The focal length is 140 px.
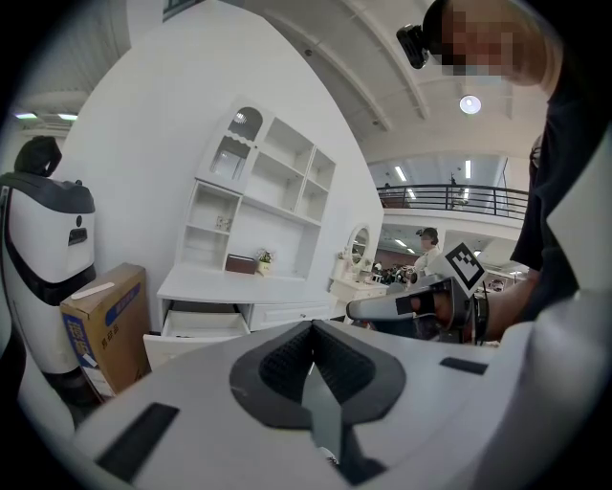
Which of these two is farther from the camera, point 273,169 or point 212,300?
point 273,169

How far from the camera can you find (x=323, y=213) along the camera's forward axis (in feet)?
4.135

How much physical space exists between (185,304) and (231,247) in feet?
1.731

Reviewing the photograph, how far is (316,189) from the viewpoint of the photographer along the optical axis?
1.238 m

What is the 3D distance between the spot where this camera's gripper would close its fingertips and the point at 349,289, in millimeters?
1605

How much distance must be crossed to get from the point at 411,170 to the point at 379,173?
1.272m

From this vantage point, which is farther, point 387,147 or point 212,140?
point 387,147

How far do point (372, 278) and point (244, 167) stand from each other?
85.71 inches

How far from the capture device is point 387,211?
13.411 feet

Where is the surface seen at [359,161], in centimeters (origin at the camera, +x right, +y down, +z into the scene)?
(72.4, -124.1, 185.2)

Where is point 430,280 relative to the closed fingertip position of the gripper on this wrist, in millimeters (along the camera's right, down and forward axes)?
(138, -12, 31)

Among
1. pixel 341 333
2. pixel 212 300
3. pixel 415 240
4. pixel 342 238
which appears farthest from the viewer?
pixel 415 240

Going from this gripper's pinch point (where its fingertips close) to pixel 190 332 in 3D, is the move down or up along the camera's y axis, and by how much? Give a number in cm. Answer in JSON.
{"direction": "down", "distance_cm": 32.8}

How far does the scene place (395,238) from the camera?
536.7 centimetres

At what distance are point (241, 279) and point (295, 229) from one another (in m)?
0.724

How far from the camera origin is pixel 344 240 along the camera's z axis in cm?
187.2

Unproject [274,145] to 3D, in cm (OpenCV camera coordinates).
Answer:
(-30.0, -88.3, 109.5)

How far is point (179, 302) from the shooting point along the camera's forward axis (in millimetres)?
596

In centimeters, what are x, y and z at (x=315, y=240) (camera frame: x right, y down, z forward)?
(5.3, -5.2, 128.3)

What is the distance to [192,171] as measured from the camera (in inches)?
30.03

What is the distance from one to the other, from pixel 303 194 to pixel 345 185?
69.3cm

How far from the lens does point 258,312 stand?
2.024 feet

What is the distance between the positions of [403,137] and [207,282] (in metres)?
6.146

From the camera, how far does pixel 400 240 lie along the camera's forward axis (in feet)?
17.181

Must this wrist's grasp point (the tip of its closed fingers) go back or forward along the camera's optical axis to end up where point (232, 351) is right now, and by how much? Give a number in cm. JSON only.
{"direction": "back", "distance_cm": 4.7}

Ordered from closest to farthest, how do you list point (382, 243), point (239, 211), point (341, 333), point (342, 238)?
1. point (341, 333)
2. point (239, 211)
3. point (342, 238)
4. point (382, 243)
